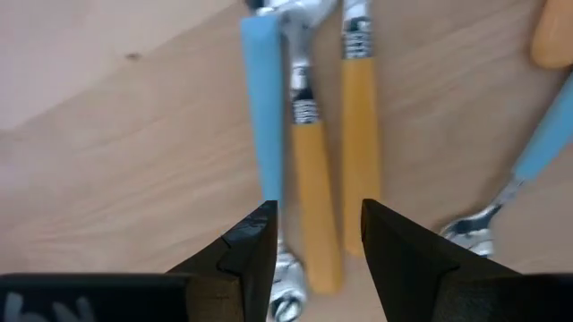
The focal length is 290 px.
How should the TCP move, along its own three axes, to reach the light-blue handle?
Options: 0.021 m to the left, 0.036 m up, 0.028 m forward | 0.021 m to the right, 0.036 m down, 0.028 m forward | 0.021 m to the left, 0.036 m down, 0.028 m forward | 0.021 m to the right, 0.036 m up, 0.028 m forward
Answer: 0.021 m to the left, 0.036 m up, 0.028 m forward
